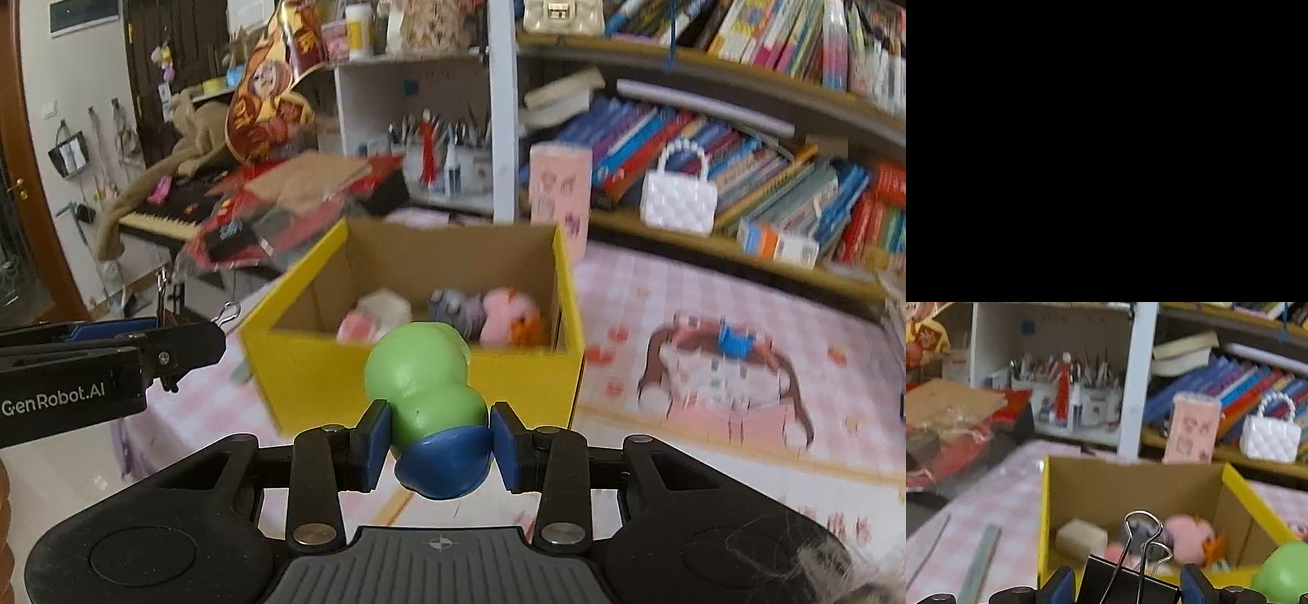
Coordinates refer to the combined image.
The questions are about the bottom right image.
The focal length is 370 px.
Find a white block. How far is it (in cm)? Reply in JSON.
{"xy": [1082, 539], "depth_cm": 43.6}
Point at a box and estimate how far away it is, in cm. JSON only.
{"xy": [1243, 489], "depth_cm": 43.0}
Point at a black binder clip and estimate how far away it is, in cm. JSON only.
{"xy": [1129, 598], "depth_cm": 14.1}
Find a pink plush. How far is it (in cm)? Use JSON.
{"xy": [1191, 534], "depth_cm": 44.8}
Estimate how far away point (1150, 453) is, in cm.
80.2
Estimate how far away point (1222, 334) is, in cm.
73.9
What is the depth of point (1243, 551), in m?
0.420
